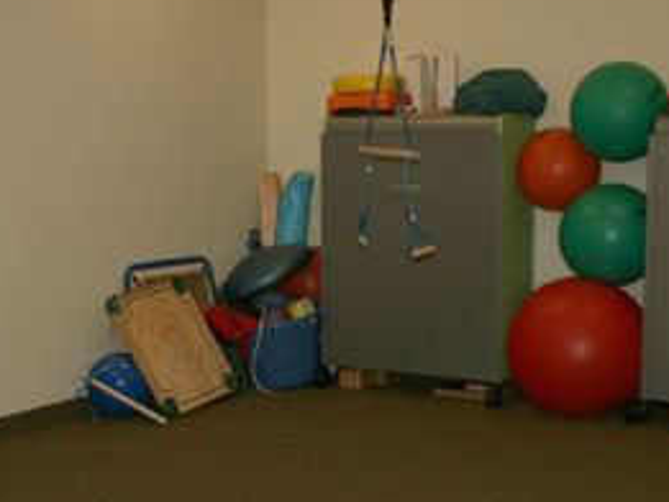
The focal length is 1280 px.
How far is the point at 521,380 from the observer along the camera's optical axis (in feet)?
21.9

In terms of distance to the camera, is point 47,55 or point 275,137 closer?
point 47,55

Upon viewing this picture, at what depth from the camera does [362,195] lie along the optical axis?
7.20m

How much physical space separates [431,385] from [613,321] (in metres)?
1.31

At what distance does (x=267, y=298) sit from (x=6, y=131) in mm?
1817

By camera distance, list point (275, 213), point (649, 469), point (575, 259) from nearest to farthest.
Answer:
point (649, 469) → point (575, 259) → point (275, 213)

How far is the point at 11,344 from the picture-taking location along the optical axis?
6.40m

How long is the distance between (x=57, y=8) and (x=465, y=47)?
235 cm

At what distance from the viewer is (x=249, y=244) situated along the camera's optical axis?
8072 mm

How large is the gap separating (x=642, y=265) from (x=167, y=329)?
2.51 meters

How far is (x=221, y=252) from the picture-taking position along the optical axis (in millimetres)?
7877

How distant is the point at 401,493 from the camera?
537 centimetres

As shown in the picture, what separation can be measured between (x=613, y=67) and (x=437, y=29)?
4.28 ft

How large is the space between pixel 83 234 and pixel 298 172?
5.64 ft

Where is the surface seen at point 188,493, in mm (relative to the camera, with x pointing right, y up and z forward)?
(-618, -1024, 5356)

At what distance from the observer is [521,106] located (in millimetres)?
7032

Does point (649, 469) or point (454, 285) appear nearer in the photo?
point (649, 469)

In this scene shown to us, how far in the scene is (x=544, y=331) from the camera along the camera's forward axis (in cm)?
652

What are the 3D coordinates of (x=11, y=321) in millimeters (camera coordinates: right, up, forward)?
(-1627, -354, 6393)

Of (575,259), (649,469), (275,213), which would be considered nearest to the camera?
(649,469)

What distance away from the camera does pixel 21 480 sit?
555 centimetres

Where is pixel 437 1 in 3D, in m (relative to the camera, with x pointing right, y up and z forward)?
(0.59, 1.44, 7.57)

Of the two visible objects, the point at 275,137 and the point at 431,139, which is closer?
the point at 431,139
